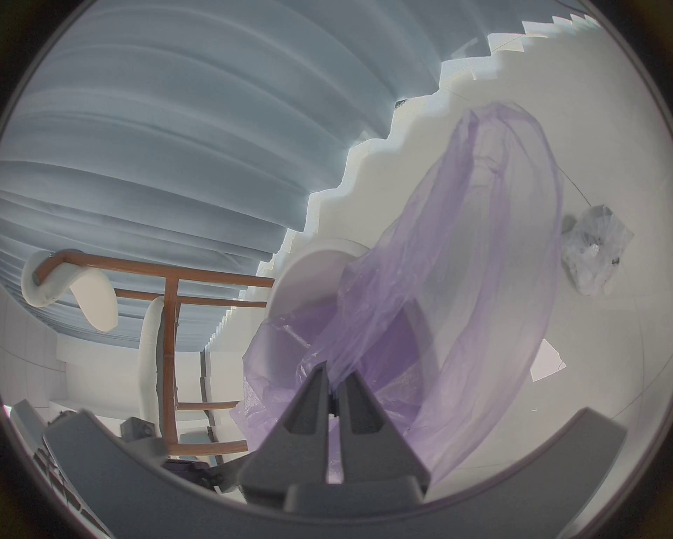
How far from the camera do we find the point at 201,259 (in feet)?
2.052

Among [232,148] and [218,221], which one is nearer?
[232,148]

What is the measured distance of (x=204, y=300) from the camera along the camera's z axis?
1.895 feet

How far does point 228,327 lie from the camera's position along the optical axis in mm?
1220

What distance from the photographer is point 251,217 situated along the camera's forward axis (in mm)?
591

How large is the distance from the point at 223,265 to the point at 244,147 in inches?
19.49

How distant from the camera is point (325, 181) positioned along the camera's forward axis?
1.623 ft

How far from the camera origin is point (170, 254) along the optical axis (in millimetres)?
545

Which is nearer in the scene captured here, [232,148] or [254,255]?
[232,148]

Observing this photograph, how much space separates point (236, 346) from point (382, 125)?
1.332 m

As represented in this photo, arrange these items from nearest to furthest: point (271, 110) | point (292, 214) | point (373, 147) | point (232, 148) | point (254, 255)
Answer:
point (271, 110), point (232, 148), point (373, 147), point (292, 214), point (254, 255)

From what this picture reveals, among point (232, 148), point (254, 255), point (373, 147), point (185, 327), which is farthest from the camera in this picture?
point (185, 327)

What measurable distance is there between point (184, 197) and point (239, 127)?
11.35 inches

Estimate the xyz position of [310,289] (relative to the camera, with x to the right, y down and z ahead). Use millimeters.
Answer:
(-32, 24, 227)

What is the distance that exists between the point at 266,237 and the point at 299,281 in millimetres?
501

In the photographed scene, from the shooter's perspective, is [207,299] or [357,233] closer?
[357,233]

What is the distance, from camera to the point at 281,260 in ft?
2.458

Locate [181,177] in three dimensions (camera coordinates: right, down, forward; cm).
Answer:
(-38.1, -22.9, 33.3)

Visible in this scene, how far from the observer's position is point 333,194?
548 millimetres

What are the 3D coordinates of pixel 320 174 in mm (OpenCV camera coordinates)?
(-42, -269, 474)

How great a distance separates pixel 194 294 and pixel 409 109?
47.29 inches

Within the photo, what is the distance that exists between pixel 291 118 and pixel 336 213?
0.930 ft

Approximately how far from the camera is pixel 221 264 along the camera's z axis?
69.1 cm
